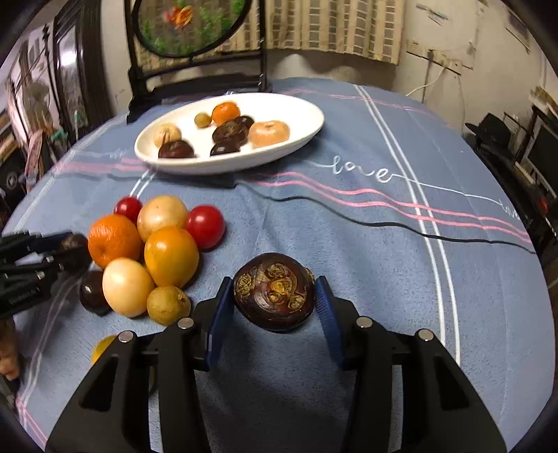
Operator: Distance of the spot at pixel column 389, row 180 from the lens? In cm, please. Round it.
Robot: I'd say 19 centimeters.
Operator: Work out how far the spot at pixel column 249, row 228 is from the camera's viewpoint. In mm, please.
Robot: The spot at pixel column 249, row 228 sits about 163 millimeters away.
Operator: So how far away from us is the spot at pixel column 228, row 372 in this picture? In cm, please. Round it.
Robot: I'd estimate 10 centimeters.
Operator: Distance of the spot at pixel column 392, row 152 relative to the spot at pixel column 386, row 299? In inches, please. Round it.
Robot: Estimated: 8 inches.
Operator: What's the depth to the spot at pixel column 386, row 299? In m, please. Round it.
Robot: About 0.12 meters from the camera.
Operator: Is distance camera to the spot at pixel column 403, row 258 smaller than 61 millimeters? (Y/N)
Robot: N
